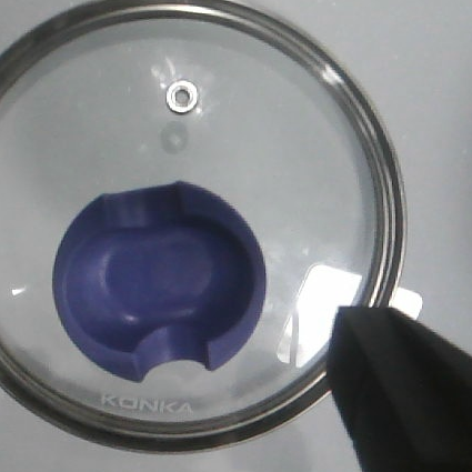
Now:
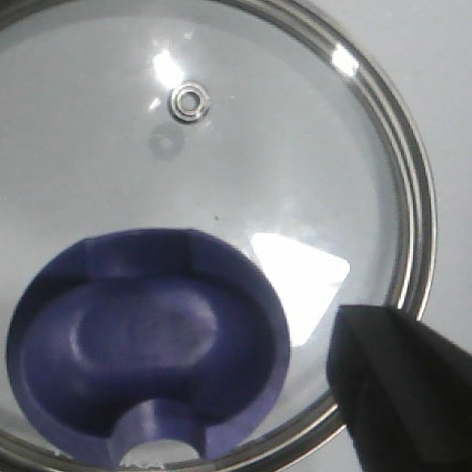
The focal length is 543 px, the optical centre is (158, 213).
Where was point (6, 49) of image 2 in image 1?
[48, 71]
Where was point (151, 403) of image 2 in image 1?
[166, 330]
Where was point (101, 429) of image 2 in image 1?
[128, 346]
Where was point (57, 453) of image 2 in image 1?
[101, 405]
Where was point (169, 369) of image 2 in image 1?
[177, 300]
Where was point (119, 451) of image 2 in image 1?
[142, 365]
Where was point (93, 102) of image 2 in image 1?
[117, 108]
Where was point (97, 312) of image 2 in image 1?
[119, 255]
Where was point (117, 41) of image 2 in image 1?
[132, 59]
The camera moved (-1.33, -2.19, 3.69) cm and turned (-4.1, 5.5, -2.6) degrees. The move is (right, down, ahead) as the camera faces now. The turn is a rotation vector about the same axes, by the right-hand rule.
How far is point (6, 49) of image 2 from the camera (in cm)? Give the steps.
Match in image 1: (48, 71)
Lens distortion: small
Without the rotation = (48, 71) rotated by (4.1, -5.5, 2.6) degrees = (-3, 18)
Disparity in y = 18 - 49 = -31 px
Pixels from centre = 18 - 213 = -195 px
Depth = (focal length * move down - pixels from centre * move ahead) / disparity = (543 * (-2.19) - (-195) * 3.69) / (-31) = (-1189.17 - (-719.55)) / (-31) = -469.62 / (-31) = 15.1 cm
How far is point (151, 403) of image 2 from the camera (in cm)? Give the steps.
Match in image 1: (166, 330)
Lens distortion: small
Without the rotation = (166, 330) rotated by (4.1, -5.5, 2.6) degrees = (110, 289)
Disparity in y = 289 - 403 = -114 px
Pixels from centre = 289 - 213 = 76 px
Depth = (focal length * move down - pixels from centre * move ahead) / disparity = (543 * (-2.19) - 76 * 3.69) / (-114) = (-1189.17 - 280.44) / (-114) = -1469.61 / (-114) = 12.9 cm
